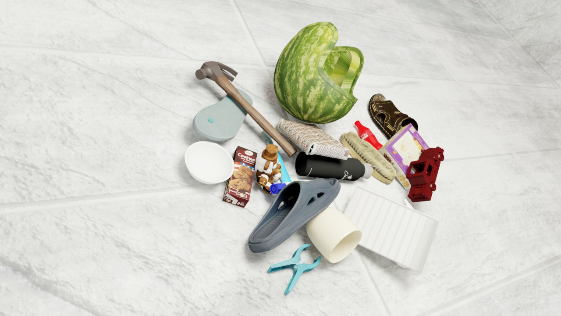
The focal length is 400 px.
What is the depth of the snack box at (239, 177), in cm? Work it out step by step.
Edge pixels: (248, 149), (234, 204)
Actual span across the line of sight: about 12.9 cm
Span in pixels = sqrt((248 - 234)^2 + (204 - 149)^2) = 57 px
Depth = focal length * actual span / span in pixels = 400 * 12.9 / 57 = 90.5 cm
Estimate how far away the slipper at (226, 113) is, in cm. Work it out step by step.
Edge pixels: (195, 131), (251, 100)
Actual span across the line of sight: about 15.9 cm
Span in pixels = sqrt((251 - 195)^2 + (131 - 100)^2) = 64 px
Depth = focal length * actual span / span in pixels = 400 * 15.9 / 64 = 99.4 cm
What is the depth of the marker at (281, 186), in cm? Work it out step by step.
Edge pixels: (270, 185), (299, 182)
Actual span across the line of sight: about 6.9 cm
Span in pixels = sqrt((299 - 270)^2 + (185 - 182)^2) = 29 px
Depth = focal length * actual span / span in pixels = 400 * 6.9 / 29 = 95.2 cm
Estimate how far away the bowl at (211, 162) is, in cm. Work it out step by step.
Edge pixels: (185, 162), (233, 163)
Actual span across the line of sight: about 10.7 cm
Span in pixels = sqrt((233 - 185)^2 + (163 - 162)^2) = 48 px
Depth = focal length * actual span / span in pixels = 400 * 10.7 / 48 = 89.2 cm
